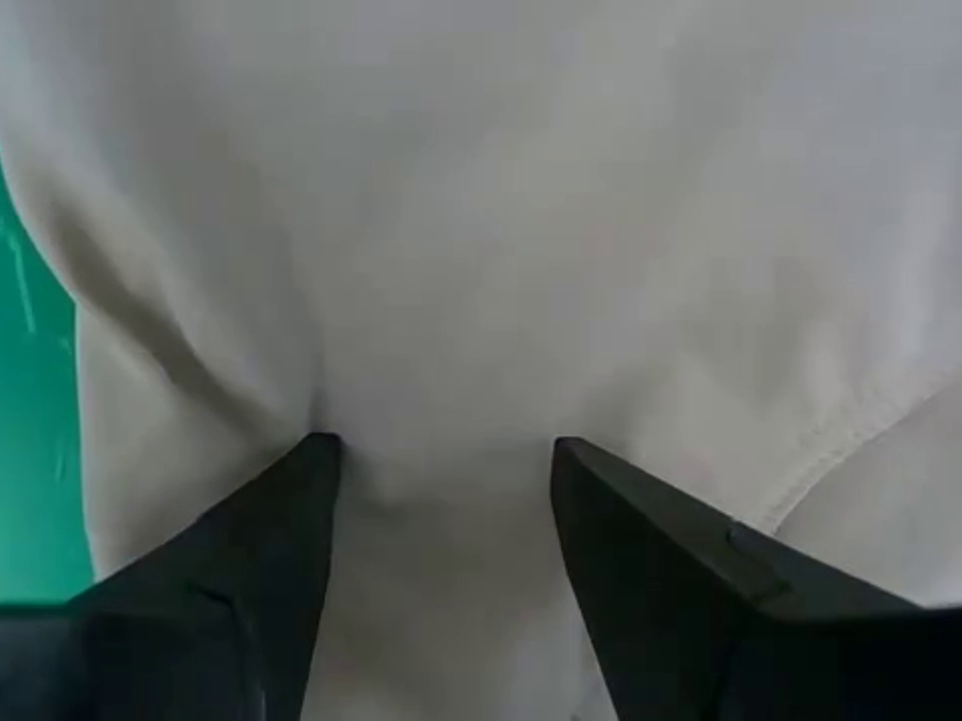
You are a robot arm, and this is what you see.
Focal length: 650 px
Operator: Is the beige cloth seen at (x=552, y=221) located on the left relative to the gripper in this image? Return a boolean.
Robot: false
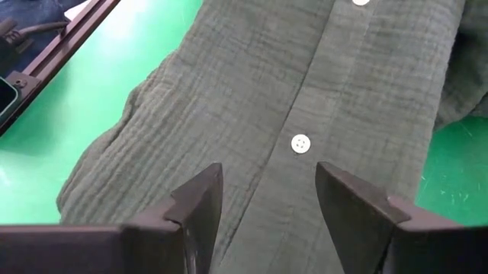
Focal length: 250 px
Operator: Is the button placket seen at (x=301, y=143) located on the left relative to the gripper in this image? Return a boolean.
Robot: false
